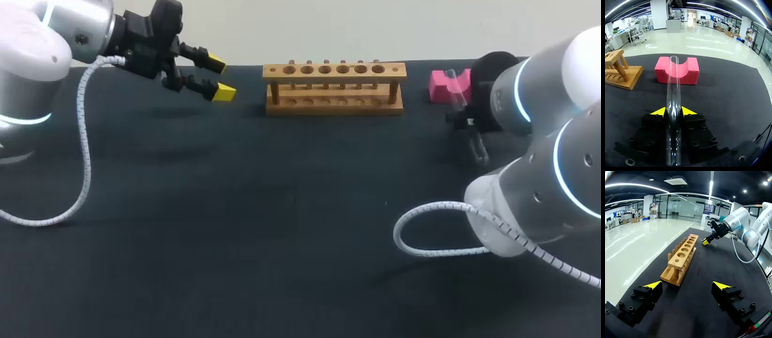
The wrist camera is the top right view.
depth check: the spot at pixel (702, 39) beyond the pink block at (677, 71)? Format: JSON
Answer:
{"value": true}
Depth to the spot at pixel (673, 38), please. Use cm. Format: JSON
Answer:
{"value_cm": 240.9}
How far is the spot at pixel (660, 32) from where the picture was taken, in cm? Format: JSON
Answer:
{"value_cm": 298.1}
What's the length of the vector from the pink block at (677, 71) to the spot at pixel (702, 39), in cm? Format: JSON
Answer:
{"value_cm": 307.7}
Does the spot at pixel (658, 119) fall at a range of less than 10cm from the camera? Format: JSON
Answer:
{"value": true}
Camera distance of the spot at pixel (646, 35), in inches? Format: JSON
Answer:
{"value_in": 108.2}
